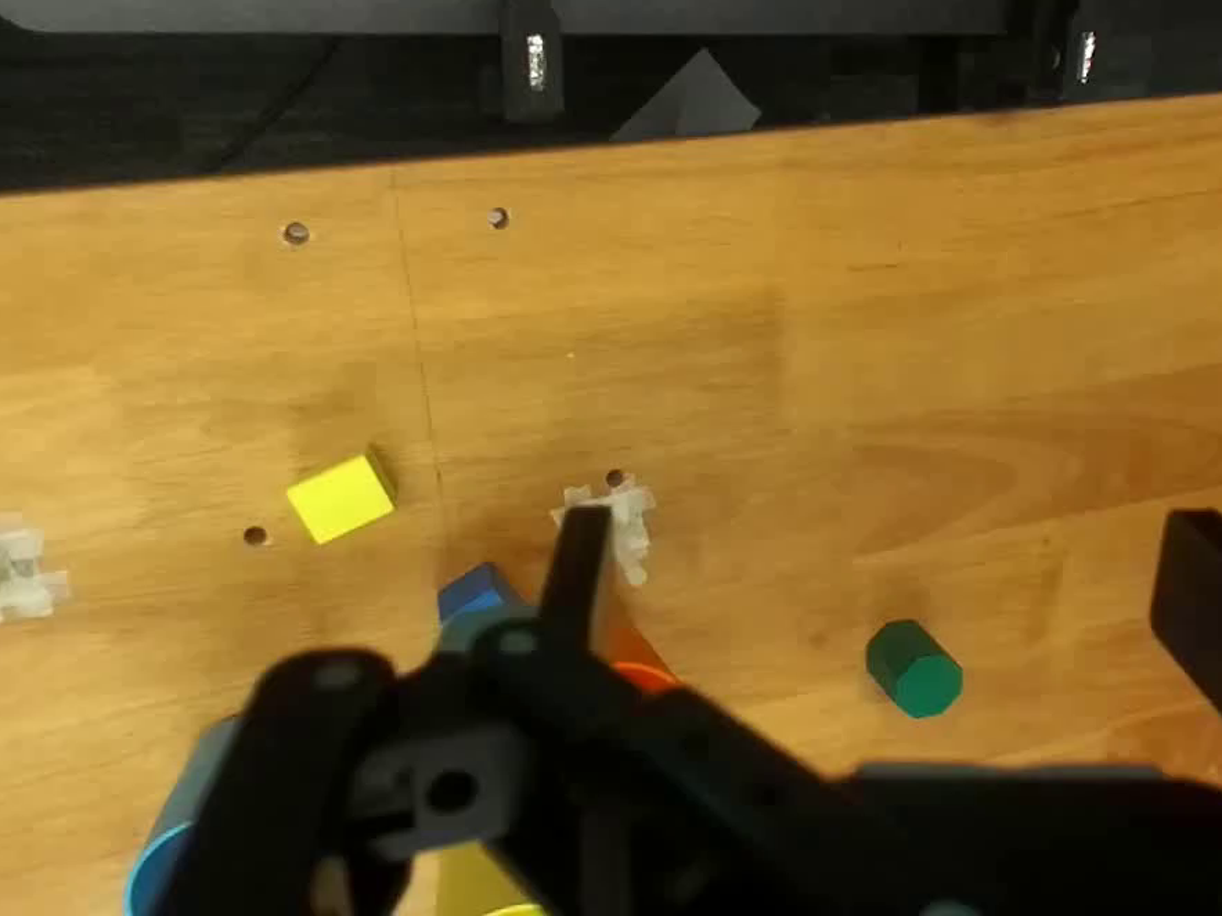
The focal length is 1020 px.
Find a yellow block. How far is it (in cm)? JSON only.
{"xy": [339, 498], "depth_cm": 41.6}
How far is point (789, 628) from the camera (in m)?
0.534
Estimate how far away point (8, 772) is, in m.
0.444
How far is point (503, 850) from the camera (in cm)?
11.4
